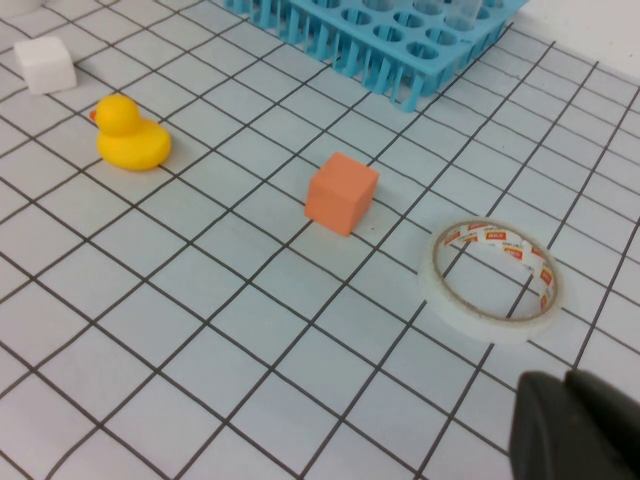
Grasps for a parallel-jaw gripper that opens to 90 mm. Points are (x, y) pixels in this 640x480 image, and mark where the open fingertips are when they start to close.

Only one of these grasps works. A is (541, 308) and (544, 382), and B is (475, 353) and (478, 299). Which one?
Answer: B

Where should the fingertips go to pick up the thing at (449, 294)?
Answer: [[521, 302], [566, 330]]

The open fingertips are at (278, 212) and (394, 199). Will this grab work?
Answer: Yes

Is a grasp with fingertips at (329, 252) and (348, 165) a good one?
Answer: Yes

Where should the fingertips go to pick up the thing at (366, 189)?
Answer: [[304, 186], [373, 225]]

